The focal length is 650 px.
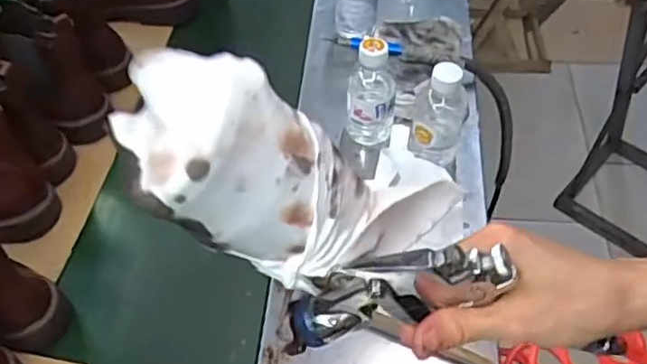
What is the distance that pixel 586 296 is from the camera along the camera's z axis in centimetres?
33.0

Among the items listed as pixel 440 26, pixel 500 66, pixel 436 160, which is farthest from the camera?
pixel 500 66

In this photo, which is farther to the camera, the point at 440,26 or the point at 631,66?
the point at 631,66

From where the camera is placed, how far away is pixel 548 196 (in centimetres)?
224.3

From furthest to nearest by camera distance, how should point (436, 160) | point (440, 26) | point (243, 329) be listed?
point (440, 26) → point (436, 160) → point (243, 329)

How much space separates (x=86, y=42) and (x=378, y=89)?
37.9 cm

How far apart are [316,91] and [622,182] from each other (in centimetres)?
125.8

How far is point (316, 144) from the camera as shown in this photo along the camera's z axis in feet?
1.111

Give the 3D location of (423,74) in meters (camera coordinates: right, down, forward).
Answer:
(0.131, -0.141, 0.852)

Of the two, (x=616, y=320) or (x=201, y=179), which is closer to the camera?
(x=201, y=179)

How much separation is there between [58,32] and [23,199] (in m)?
0.197

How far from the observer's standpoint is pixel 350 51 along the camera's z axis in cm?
90.5

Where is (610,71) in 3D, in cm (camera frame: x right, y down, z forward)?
(93.3, -35.9, 210.2)

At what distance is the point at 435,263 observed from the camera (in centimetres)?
31.9

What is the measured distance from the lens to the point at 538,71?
6.883 ft

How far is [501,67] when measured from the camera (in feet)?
6.872

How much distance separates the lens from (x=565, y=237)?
166.3 centimetres

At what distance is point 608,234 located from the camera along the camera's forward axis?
1.638 m

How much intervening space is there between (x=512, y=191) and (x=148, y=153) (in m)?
2.054

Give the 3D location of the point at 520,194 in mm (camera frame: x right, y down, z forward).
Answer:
(677, 43, 2227)

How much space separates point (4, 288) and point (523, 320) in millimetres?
501

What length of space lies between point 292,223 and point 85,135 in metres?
0.616

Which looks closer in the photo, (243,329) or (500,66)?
(243,329)
